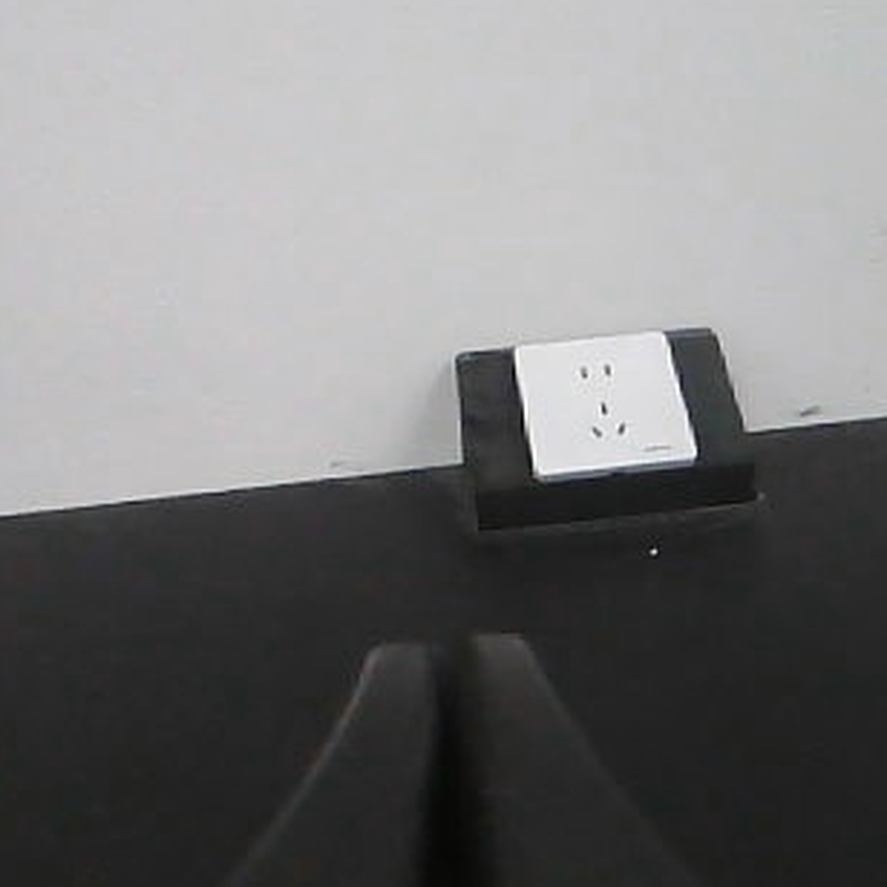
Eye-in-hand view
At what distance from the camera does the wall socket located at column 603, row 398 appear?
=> 76.3 cm
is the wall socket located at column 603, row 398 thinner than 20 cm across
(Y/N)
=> Y
